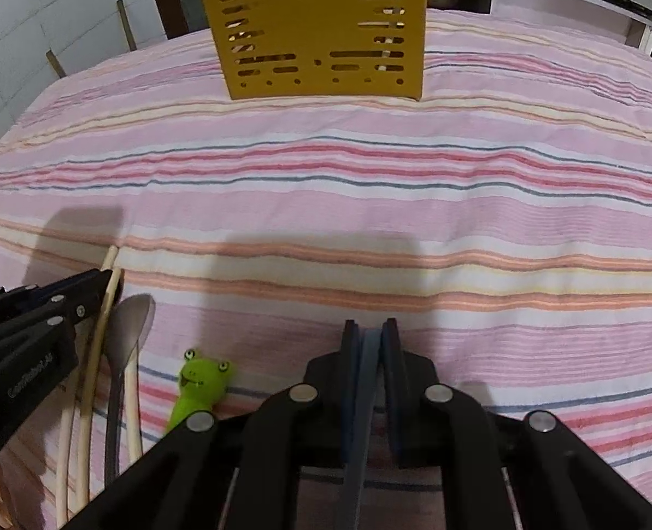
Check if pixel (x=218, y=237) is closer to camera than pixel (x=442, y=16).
Yep.
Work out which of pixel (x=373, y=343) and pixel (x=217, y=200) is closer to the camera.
Pixel (x=373, y=343).
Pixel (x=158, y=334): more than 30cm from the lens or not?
Nope.
